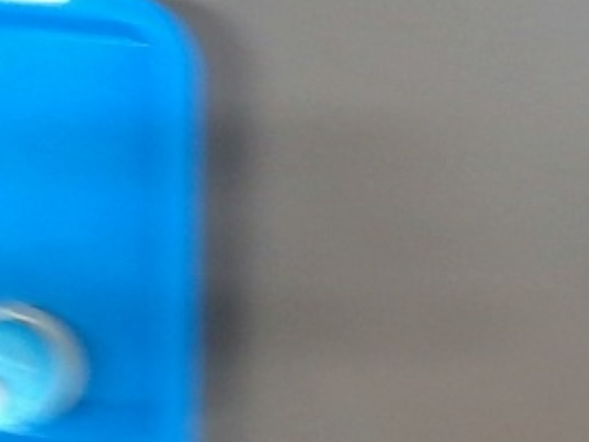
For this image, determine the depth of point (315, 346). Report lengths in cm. 45.7 centimeters.
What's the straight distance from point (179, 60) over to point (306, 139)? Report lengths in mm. Close to 72 millimeters.
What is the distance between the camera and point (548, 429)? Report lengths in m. Maybe 0.442 meters.
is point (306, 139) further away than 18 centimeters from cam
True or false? true
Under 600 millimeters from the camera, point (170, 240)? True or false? true
